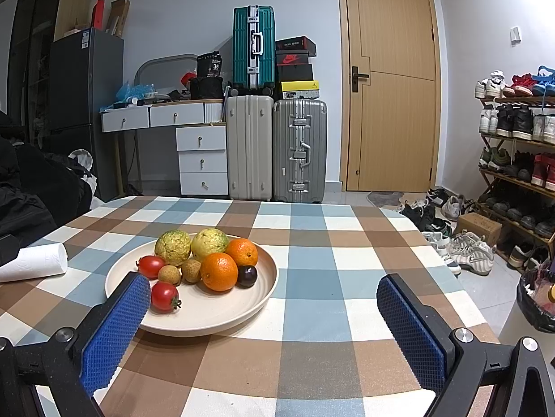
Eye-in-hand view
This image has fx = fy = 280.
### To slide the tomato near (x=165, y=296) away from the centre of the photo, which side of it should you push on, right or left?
Right

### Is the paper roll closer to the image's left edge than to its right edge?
Yes

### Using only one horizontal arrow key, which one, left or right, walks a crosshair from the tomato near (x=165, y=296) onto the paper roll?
Left

